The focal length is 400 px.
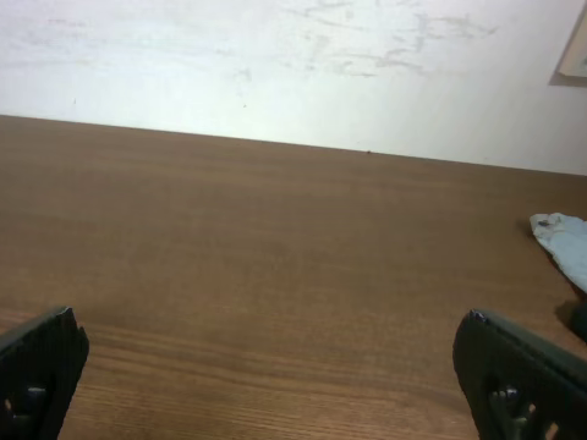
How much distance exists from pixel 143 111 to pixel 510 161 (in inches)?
22.33

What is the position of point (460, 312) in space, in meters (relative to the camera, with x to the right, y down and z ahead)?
(0.144, 0.080, 0.354)

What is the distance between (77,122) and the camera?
60.5 cm

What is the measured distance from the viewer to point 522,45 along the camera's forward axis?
53.3cm

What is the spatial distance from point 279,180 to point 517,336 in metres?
0.45

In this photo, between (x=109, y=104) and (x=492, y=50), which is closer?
(x=492, y=50)

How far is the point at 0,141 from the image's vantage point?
0.53m

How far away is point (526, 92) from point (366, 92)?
21.9 centimetres

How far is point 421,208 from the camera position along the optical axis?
19.54 inches

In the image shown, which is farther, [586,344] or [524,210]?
[524,210]

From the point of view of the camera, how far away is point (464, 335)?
0.316 ft

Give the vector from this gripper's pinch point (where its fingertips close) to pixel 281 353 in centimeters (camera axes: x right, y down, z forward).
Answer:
(-0.3, 6.5, 20.0)

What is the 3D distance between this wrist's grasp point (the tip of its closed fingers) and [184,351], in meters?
0.21

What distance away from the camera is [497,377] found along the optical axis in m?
0.08

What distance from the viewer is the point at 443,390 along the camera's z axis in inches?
11.31

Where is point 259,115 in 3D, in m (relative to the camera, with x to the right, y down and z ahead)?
(-0.051, -0.157, 0.594)

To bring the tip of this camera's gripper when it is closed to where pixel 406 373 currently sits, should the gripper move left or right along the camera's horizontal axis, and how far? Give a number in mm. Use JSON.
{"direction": "right", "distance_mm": 89}

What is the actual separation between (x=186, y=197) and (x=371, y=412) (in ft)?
1.00

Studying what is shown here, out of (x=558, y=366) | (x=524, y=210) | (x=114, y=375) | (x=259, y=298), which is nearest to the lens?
(x=558, y=366)

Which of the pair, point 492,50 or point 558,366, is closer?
point 558,366

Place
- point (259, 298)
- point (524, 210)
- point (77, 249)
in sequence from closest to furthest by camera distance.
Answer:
1. point (259, 298)
2. point (77, 249)
3. point (524, 210)

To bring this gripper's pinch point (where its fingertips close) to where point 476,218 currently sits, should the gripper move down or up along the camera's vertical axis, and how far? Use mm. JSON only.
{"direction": "up", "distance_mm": 37}

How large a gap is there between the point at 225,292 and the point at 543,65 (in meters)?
0.52

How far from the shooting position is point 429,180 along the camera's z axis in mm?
563

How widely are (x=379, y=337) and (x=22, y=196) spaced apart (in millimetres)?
406

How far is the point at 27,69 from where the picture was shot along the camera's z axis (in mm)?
560

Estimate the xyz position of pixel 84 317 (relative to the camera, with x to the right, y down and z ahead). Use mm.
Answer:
(-163, 76, 299)
